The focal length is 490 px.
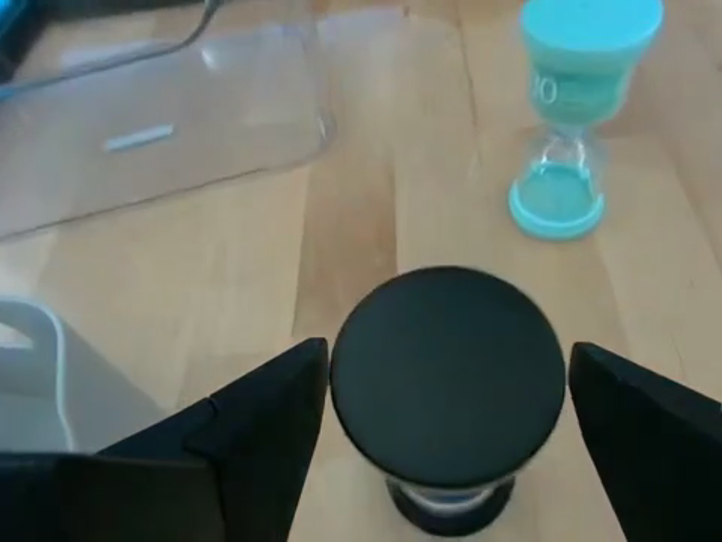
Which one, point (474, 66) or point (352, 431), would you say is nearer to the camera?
point (352, 431)

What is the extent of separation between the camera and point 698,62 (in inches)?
10.57

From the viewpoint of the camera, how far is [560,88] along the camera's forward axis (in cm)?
16.2

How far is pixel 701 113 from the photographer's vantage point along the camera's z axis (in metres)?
0.247

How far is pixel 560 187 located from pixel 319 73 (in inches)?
7.40

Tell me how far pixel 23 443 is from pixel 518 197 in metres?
0.244

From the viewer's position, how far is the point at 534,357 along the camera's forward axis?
9.5 cm

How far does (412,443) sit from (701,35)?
0.327m

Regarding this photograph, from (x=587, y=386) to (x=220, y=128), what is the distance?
10.98 inches

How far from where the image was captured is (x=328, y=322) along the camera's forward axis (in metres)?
0.221

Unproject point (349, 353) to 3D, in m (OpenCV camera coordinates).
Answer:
(-0.002, 0.017, 0.103)

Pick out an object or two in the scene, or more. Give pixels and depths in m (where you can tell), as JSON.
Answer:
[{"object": "teal sand timer", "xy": [575, 121], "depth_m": 0.171}, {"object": "clear plastic tray", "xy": [142, 134]}]

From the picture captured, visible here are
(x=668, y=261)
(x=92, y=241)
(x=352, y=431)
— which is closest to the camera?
(x=352, y=431)

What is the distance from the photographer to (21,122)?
35.5 cm

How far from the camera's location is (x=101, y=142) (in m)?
0.328

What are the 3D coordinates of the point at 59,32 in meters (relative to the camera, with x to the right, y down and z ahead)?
(-0.246, -0.196, 0.420)

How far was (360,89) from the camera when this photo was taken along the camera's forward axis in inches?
12.17
